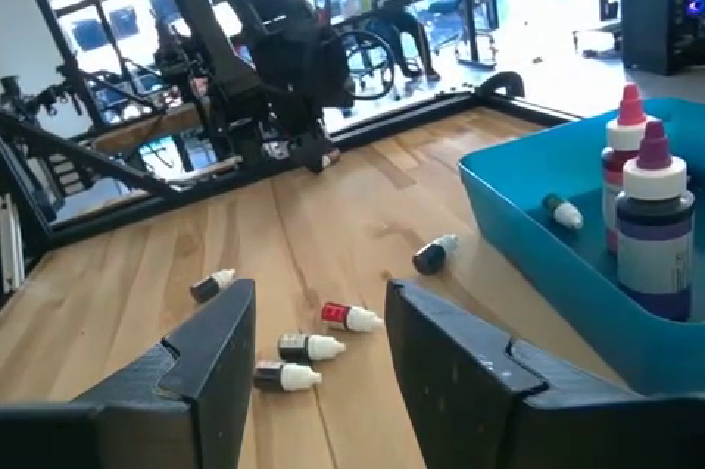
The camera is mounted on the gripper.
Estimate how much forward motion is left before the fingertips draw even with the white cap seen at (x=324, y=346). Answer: 189 mm more.
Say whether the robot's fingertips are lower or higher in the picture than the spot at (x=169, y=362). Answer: In the picture, the robot's fingertips appear higher than the spot at (x=169, y=362).
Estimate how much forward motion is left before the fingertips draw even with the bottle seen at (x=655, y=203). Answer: 141 mm more.
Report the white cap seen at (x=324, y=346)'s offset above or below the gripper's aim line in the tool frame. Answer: Go 142 mm down.
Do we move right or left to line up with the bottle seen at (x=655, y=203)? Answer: Right, as far as I can tell.
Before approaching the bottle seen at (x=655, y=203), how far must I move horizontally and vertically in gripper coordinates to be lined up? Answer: You'd move 182 mm right and 21 mm down.
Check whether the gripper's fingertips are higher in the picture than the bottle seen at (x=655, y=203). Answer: No.
